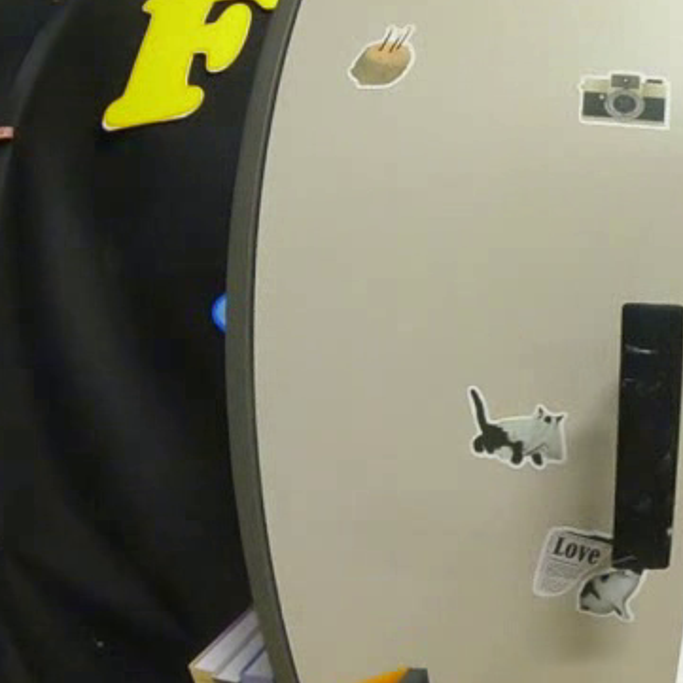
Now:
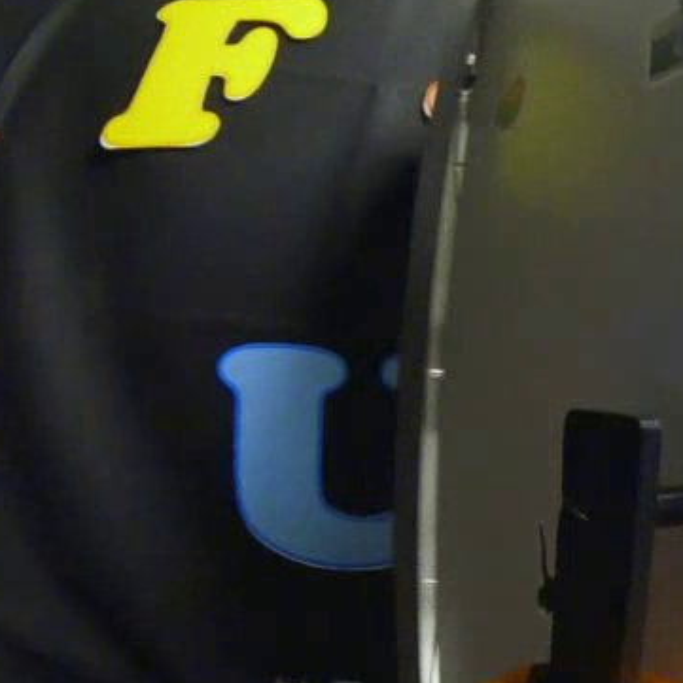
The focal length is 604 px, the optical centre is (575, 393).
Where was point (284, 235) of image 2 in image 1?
hidden
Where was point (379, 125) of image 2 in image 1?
hidden
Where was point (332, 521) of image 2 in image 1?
hidden
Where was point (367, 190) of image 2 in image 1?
hidden
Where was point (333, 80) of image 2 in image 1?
hidden
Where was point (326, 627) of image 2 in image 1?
hidden
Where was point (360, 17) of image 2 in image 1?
out of view
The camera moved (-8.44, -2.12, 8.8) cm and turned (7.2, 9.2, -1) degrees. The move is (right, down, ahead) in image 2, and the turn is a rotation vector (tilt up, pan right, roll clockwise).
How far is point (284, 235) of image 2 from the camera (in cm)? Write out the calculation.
Same point in image 1: hidden, so can't triangulate
Estimated depth ≈ 58.7 cm
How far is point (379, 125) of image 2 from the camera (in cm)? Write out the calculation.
Same point in image 1: hidden, so can't triangulate
Estimated depth ≈ 61.2 cm
